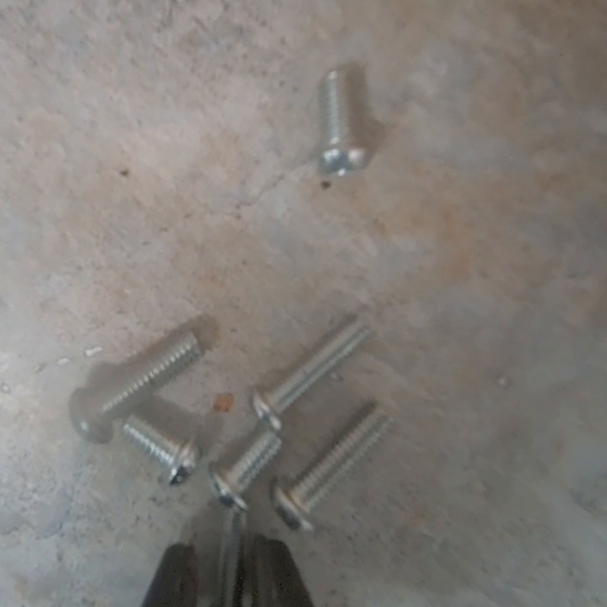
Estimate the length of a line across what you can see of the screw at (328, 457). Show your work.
Real size: about 2.4 cm
Edges: (282, 518), (371, 402)
Apparent size = sqrt((371 - 282)^2 + (518 - 402)^2) = 146 px
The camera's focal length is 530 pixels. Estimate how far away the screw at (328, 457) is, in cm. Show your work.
Distance from the camera = focal length * real size / apparent size = 530 * 2.4 / 146 = 8.7 cm
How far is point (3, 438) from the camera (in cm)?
9.6
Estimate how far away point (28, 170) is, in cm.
8.9
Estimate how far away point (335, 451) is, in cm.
9.0
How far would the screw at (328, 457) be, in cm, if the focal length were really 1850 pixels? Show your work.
Distance from the camera = focal length * real size / apparent size = 1850 * 2.4 / 146 = 30.4 cm
